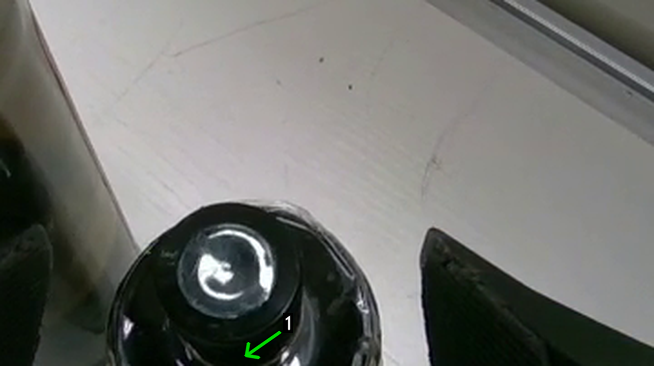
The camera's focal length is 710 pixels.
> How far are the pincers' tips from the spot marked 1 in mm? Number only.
28
